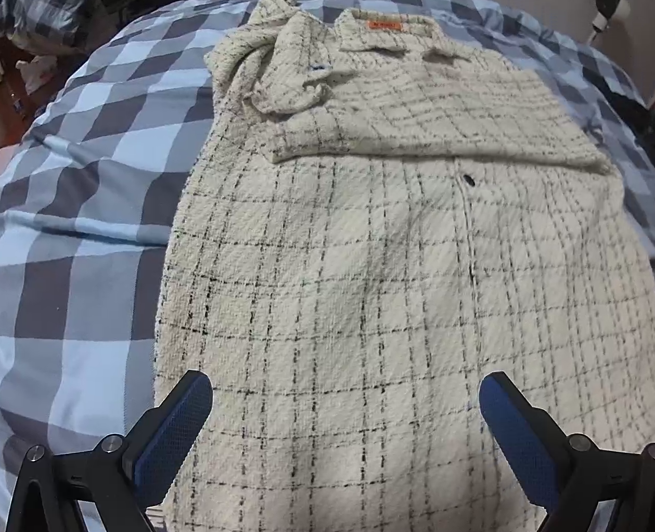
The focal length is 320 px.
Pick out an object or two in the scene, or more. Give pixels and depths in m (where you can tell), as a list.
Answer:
- bed [56, 231]
- cream checked shirt [394, 283]: 0.219 m

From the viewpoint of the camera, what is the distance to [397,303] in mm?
213

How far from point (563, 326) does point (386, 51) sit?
405 mm

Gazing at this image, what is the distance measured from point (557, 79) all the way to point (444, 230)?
55.9cm

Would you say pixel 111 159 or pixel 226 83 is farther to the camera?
pixel 226 83

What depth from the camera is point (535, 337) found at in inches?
8.06

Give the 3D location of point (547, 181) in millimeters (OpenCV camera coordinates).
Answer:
(237, -96, 280)

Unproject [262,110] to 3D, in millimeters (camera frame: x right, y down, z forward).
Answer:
(-61, -142, 264)

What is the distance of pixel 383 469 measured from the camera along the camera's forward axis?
164 mm

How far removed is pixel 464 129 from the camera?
295mm

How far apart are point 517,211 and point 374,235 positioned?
0.475 ft

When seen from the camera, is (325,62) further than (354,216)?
Yes

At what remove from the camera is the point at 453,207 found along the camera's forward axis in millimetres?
251

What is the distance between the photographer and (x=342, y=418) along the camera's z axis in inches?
7.07

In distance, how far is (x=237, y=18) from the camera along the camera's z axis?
0.443 meters

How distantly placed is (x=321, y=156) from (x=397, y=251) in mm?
105

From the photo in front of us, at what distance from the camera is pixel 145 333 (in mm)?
198

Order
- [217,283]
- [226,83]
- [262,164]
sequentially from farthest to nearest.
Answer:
[226,83]
[262,164]
[217,283]
